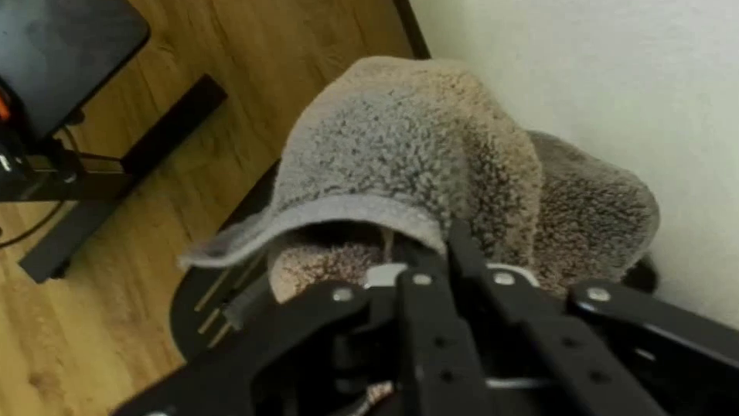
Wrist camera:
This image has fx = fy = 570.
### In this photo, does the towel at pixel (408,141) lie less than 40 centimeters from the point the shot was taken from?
yes

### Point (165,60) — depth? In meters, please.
1.30 meters from the camera.

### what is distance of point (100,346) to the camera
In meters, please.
Roughly 1.33 meters.

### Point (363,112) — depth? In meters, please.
Approximately 0.17 meters.

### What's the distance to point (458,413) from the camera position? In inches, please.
The depth is 3 inches.

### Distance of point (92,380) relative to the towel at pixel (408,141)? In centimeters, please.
approx 142 centimeters

